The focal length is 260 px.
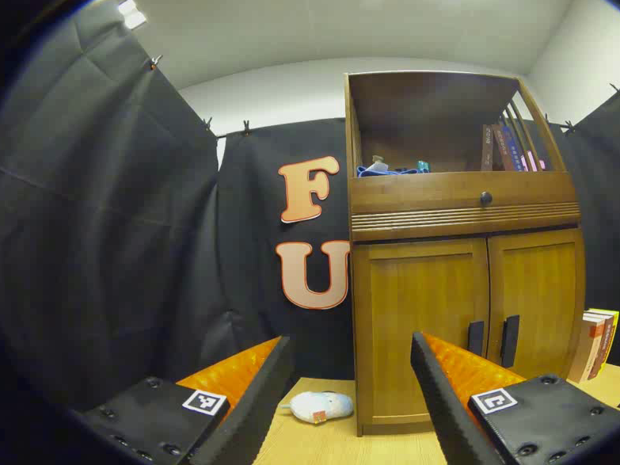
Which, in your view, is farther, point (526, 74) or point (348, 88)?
point (526, 74)

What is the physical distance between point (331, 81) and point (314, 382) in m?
2.533

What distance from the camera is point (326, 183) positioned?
1054 mm

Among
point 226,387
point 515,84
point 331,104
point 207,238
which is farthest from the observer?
point 331,104

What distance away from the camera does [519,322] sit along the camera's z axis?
0.352m

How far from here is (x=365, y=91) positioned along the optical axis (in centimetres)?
71.0

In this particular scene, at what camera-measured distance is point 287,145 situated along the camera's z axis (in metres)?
1.178

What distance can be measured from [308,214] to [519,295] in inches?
32.97

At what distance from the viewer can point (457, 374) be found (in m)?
0.084

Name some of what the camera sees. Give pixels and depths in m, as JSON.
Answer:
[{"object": "soft toy", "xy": [319, 407], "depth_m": 0.546}]

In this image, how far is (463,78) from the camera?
1.854 ft

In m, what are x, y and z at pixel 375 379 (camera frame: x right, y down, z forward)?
(0.125, 0.354, 0.440)

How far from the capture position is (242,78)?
2.095 m

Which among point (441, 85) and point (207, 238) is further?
point (207, 238)

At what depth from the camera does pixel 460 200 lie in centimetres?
44.1

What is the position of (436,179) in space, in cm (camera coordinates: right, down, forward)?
(26.1, -12.5, 46.8)

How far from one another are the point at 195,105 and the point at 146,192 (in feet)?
6.762

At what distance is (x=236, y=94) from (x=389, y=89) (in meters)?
1.978
